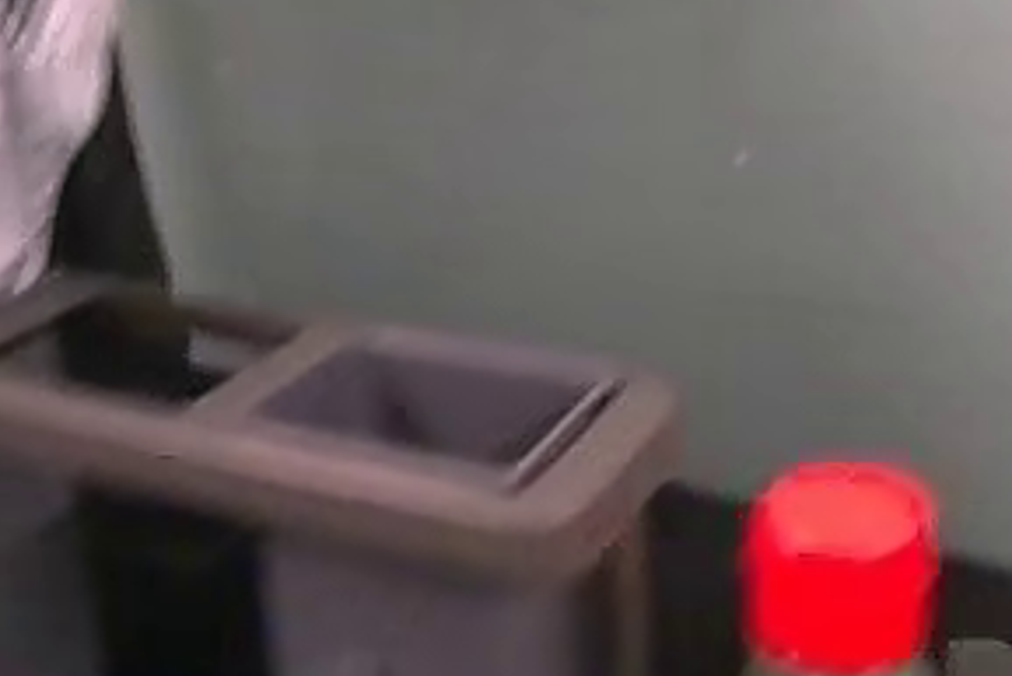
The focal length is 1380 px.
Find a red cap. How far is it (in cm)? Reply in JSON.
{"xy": [842, 541], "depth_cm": 23.0}
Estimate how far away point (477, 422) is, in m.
0.30
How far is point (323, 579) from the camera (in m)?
0.27
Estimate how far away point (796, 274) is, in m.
0.83
